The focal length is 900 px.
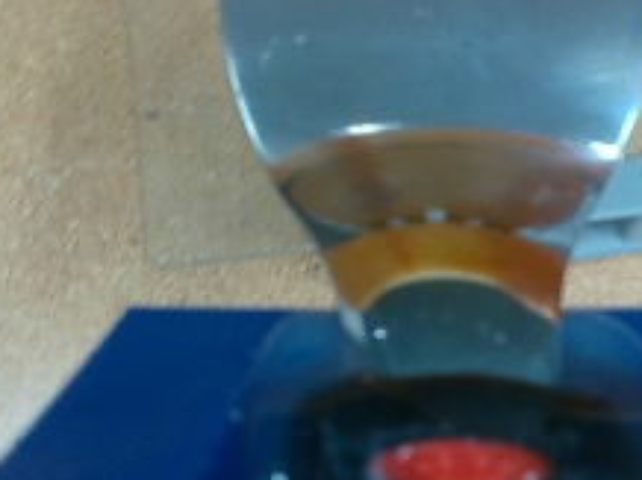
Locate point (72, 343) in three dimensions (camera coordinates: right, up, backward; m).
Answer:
(-0.101, -0.042, -0.372)

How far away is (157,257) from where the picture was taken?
38.2 cm

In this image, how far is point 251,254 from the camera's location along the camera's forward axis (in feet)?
1.252

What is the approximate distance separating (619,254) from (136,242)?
0.205m

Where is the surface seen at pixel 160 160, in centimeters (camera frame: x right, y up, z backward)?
(-7.0, 3.5, -39.5)

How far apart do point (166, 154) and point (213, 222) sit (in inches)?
1.51

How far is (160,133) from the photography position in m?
0.400

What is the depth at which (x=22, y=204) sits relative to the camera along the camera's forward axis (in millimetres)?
390

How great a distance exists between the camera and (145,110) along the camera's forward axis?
1.322ft

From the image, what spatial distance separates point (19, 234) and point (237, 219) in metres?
0.091

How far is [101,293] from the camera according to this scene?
37.8 centimetres

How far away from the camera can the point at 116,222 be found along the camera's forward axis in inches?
15.24

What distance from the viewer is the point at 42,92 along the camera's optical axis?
407mm

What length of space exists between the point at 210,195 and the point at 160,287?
4.5 centimetres

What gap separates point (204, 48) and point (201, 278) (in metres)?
0.109

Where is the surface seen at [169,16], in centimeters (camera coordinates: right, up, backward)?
(-7.0, 10.3, -41.8)

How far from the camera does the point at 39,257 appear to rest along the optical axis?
38.3 cm

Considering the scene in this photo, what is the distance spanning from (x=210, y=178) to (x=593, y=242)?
0.537 ft
